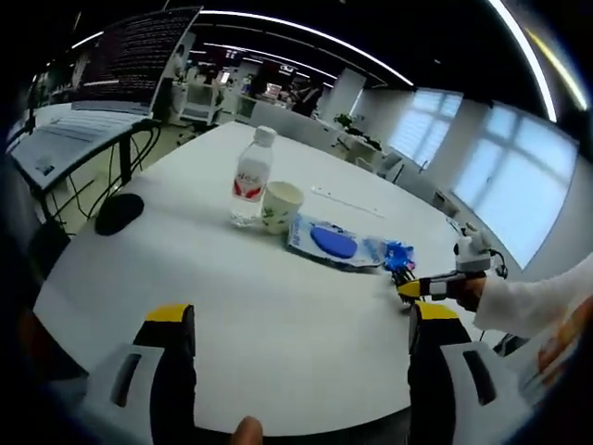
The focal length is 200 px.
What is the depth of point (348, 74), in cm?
464.3
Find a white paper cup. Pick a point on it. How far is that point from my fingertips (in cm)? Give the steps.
Where the fingertips would meet: pixel (298, 296), depth: about 12.4 cm
White paper cup: pixel (283, 198), depth: about 34.6 cm
Forward = object depth - fingertip depth = 34.6 - 12.4 = 22.2 cm
Right of the fingertips: about -3.1 cm
Down from the fingertips: about -8.9 cm
Distance = sqrt(forward^2 + right^2 + down^2) = sqrt(22.2^2 + (-3.1)^2 + (-8.9)^2) = 24.1 cm
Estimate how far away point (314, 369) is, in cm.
19.0
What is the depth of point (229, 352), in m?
0.172
